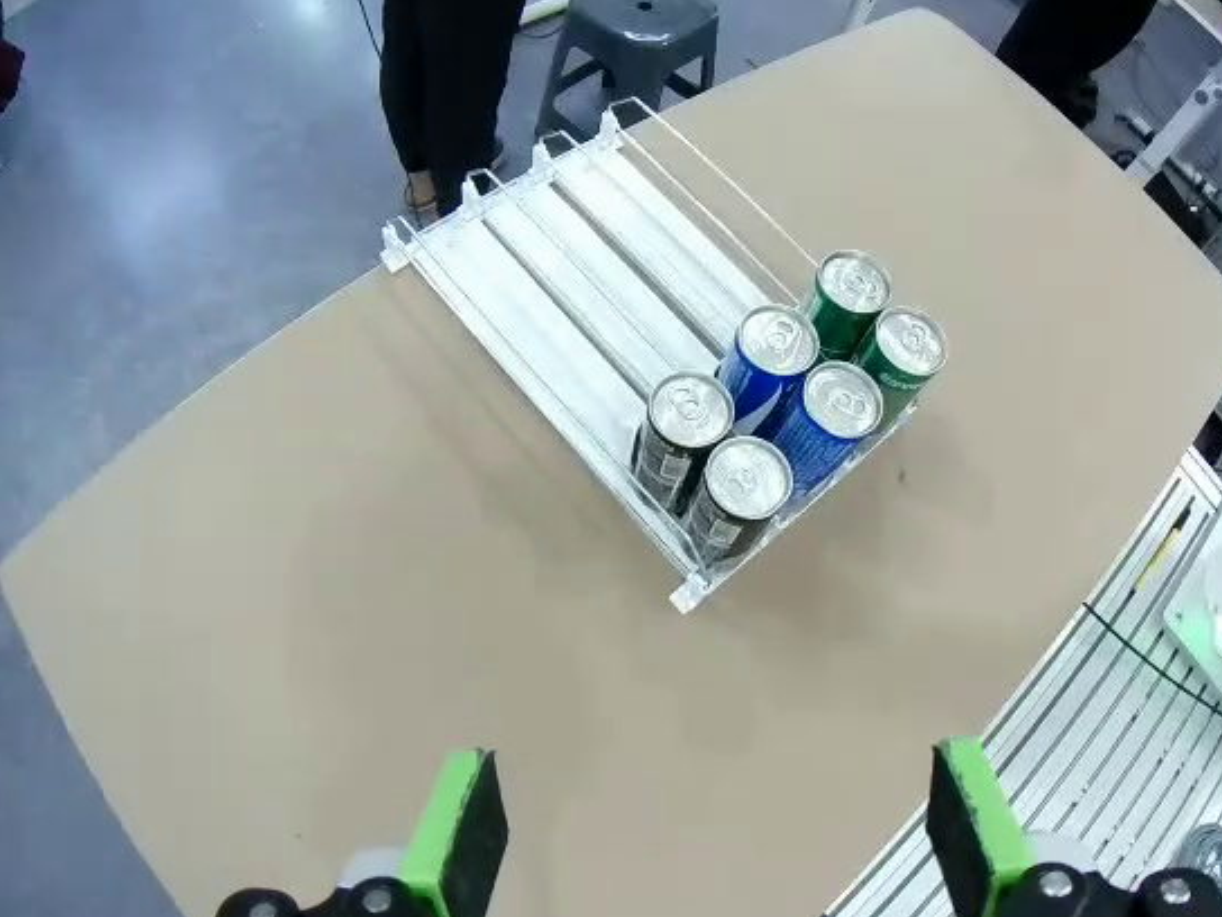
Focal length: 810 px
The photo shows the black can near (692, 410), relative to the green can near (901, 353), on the left.
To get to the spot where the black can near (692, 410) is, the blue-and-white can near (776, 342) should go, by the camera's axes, 5.0 centimeters to the left, 4.3 centimeters down and 0.7 centimeters back.
